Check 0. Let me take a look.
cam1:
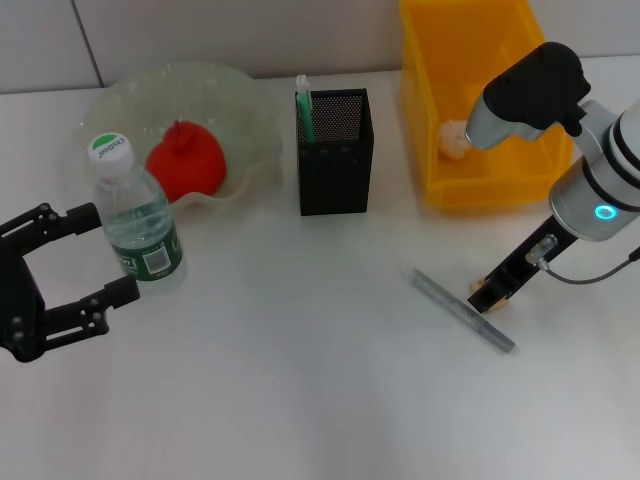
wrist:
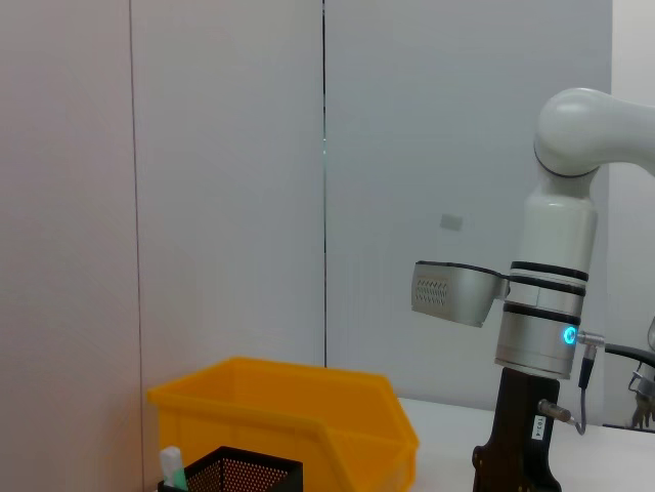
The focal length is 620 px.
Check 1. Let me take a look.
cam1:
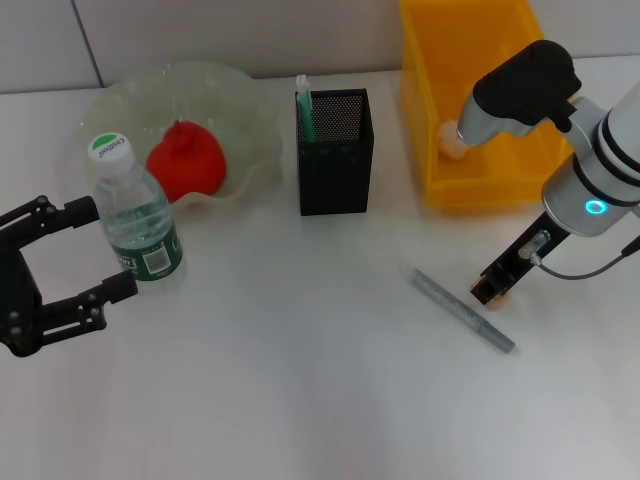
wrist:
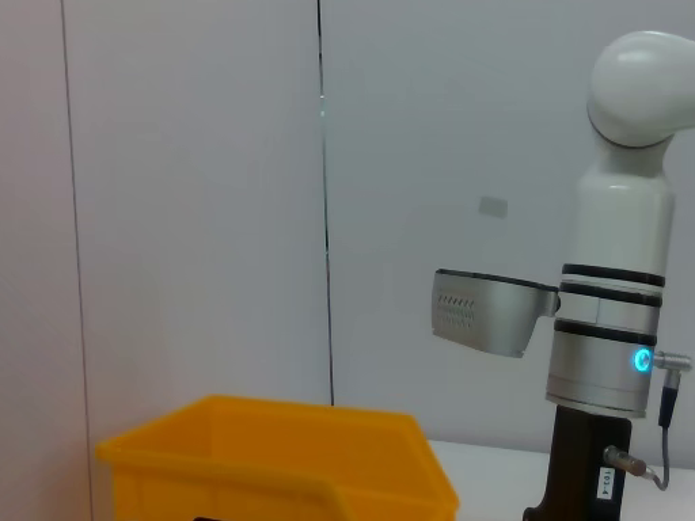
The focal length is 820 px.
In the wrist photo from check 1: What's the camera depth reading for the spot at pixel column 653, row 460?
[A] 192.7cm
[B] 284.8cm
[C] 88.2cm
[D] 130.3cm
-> [C]
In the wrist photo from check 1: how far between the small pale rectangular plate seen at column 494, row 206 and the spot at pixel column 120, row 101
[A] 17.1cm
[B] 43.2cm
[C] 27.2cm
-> [B]
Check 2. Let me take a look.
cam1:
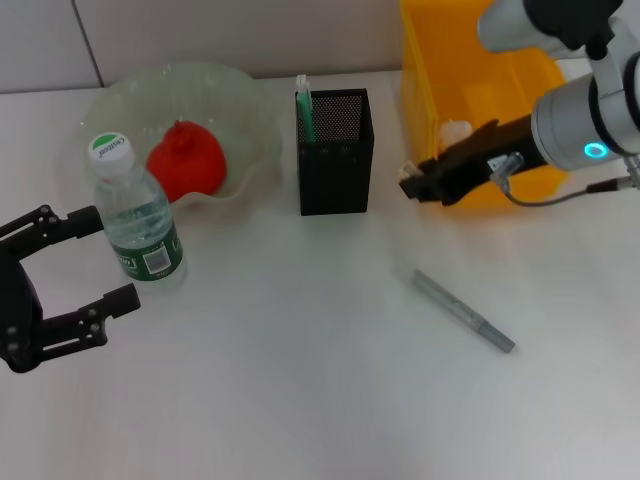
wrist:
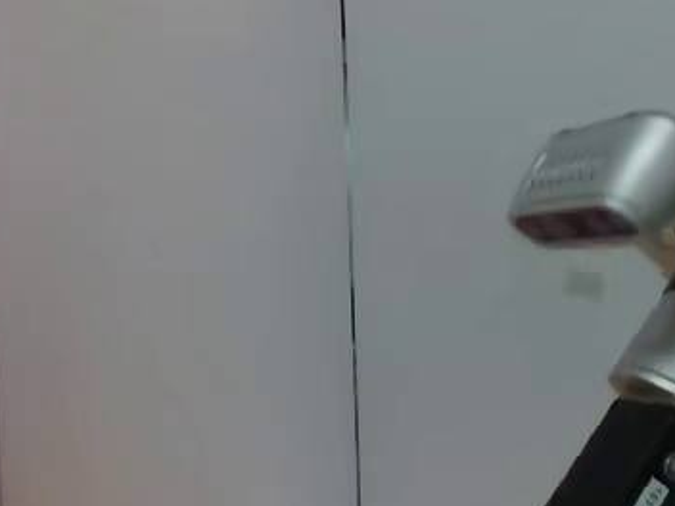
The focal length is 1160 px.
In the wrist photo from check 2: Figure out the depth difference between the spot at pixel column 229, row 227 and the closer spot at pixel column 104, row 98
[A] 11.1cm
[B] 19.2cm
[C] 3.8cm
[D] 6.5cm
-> [A]
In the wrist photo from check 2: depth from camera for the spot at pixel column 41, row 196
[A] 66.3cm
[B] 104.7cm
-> [A]
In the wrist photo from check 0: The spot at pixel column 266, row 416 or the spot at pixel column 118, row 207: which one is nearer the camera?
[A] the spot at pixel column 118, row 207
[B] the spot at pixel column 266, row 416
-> [B]
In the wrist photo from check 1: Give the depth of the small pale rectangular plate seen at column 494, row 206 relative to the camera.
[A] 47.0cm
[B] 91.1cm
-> [B]
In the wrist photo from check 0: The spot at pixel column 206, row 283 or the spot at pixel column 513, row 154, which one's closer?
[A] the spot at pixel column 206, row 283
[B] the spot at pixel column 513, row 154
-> [A]
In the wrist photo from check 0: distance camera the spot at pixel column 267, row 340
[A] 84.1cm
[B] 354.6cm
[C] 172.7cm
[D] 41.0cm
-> [A]
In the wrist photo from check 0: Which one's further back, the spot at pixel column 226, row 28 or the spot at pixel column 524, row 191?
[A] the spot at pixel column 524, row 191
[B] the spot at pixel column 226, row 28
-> [A]
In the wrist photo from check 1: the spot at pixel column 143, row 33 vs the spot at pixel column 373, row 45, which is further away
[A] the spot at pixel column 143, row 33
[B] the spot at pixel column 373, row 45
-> [B]
